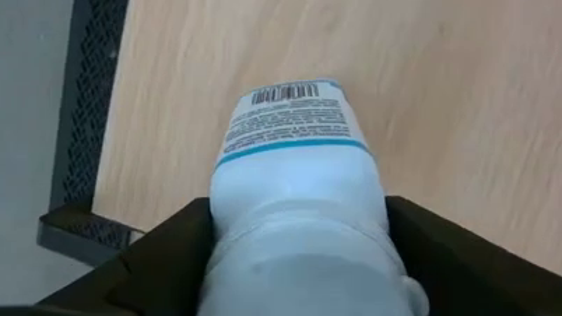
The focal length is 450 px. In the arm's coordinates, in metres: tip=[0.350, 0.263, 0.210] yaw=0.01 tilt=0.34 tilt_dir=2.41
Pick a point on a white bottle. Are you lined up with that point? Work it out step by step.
White bottle: pixel (302, 249)
Spot straight below the gripper: (298, 219)
Gap right in the image ≈ 0.007 m
Gap up in the image ≈ 0.007 m (as if seen from straight overhead; perspective puts the point's pixel below the landing spot)
Image right, in the arm's axes = (cos(yaw), sin(yaw)) = (cos(0.01), sin(0.01)) = (1.000, 0.010)
Image up, in the arm's axes = (-sin(yaw), cos(yaw)) = (-0.010, 1.000)
Move = gap right × image right + gap up × image up = 0.007 × (1.000, 0.010) + 0.007 × (-0.010, 1.000) = (0.007, 0.007) m
Target = tip + move = (0.350, 0.263) + (0.007, 0.007) = (0.357, 0.270) m
Distance to move = √(0.007² + 0.007²) = 0.010 m
Lined up (within 0.02 m)? 0.010 < 0.02, so yes
